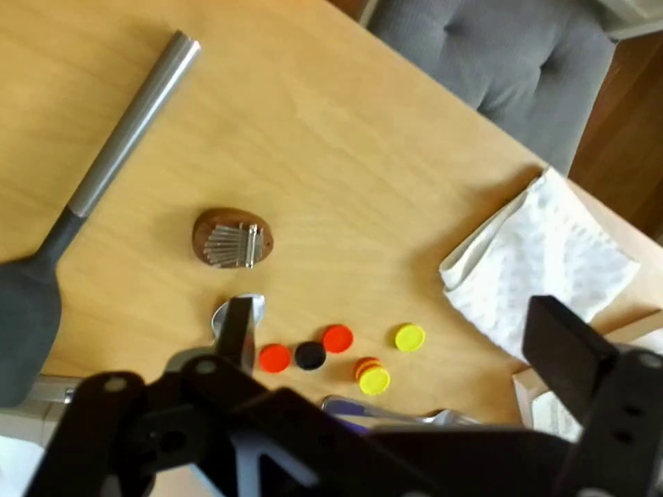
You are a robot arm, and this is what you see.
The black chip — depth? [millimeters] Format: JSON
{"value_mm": 507}

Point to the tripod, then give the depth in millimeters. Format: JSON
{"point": null, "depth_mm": null}

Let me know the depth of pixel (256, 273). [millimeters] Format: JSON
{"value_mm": 466}

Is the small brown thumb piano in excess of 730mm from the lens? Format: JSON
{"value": false}

